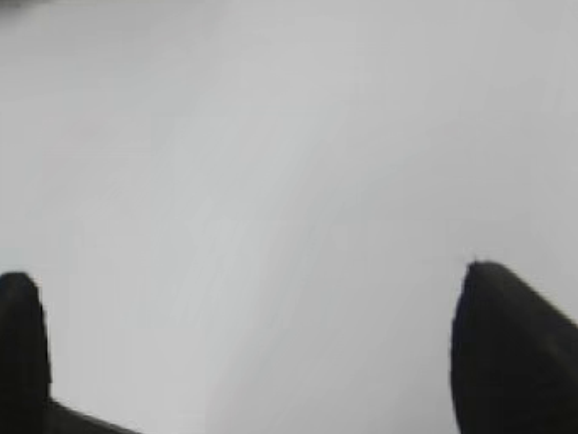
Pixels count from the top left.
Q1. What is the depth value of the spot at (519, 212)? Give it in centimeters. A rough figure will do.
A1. approx. 34 centimeters

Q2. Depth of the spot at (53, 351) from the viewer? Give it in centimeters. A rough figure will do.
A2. approx. 31 centimeters

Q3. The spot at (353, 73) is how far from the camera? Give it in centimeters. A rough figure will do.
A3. approx. 36 centimeters

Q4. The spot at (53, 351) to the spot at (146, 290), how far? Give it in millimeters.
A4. approx. 40 millimeters

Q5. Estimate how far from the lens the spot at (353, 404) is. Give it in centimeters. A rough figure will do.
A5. approx. 31 centimeters

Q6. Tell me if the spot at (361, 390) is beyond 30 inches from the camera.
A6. no

